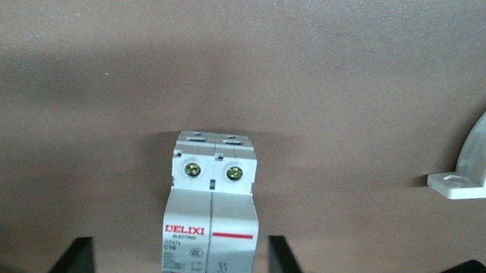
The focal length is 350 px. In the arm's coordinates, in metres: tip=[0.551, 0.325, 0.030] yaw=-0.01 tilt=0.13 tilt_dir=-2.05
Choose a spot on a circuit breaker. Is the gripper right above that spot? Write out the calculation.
Circuit breaker: at (210, 236)
Going straight down, the gripper lands at: (180, 246)
Offset right in the picture ≈ 0.015 m
Offset up in the picture ≈ 0.024 m
Picture right, in the arm's axes = (cos(yaw), sin(yaw)) = (cos(-0.01), sin(-0.01)) = (1.000, -0.010)
Picture up, in the arm's axes = (-sin(yaw), cos(yaw)) = (0.010, 1.000)
Move = offset right × picture right + offset up × picture up = 0.015 × (1.000, -0.010) + 0.024 × (0.010, 1.000) = (0.015, 0.024) m
Goal = tip + move = (0.551, 0.325) + (0.015, 0.024) = (0.566, 0.349) m
Distance to move = √(0.015² + 0.024²) = 0.028 m
Lined up (within 0.02 m)? 0.028 ≥ 0.02, so no
